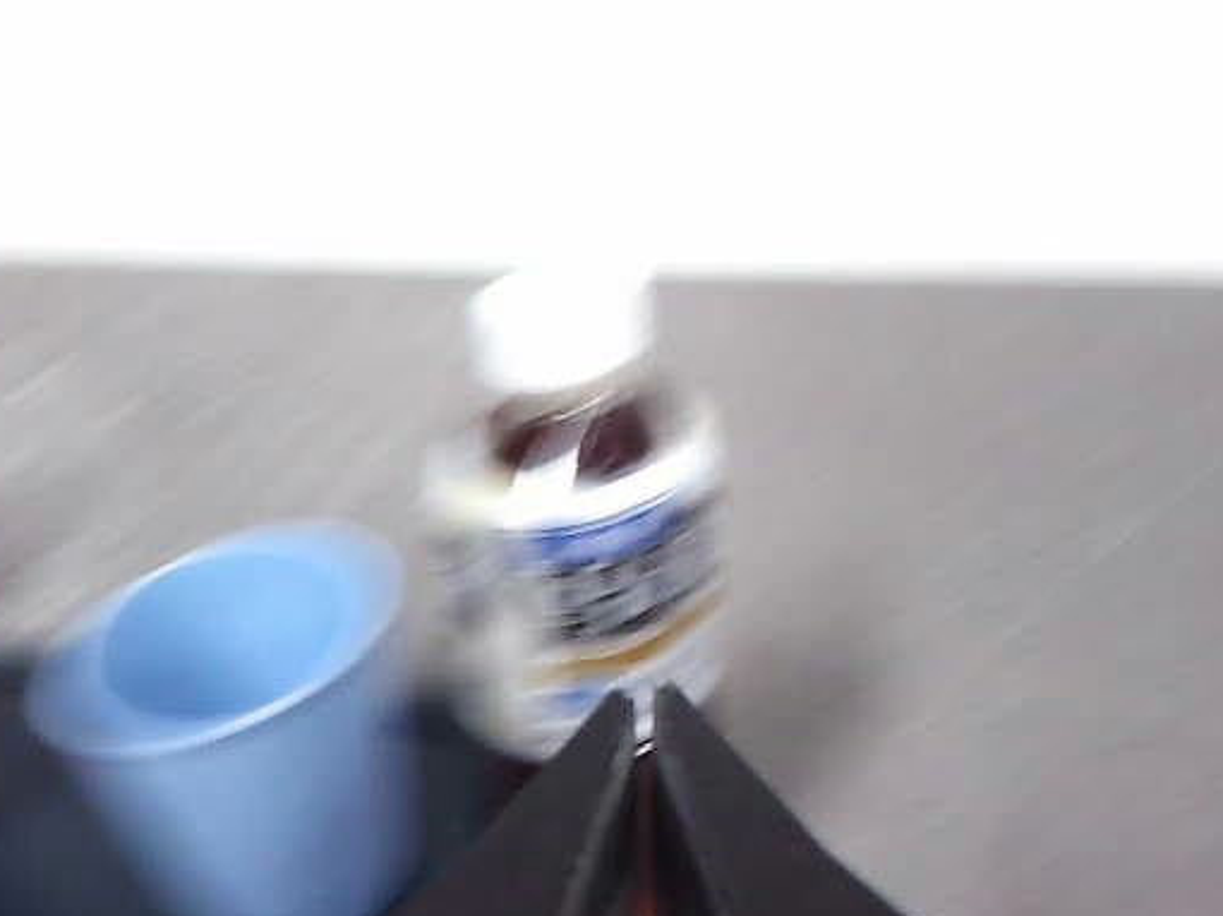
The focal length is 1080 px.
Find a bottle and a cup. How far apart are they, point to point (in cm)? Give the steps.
Bottle: pixel (574, 502), depth ≈ 23.0 cm
Cup: pixel (205, 665), depth ≈ 32.8 cm
Gap in the image plane ≈ 12.8 cm
Depth gap = 32.8 - 23.0 = 9.8 cm
Straight-line distance = √(gap in the image plane² + depth gap²) = √(12.8² + 9.8²) = 16.1 cm
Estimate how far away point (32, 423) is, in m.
0.606
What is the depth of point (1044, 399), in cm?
56.4
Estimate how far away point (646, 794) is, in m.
0.144
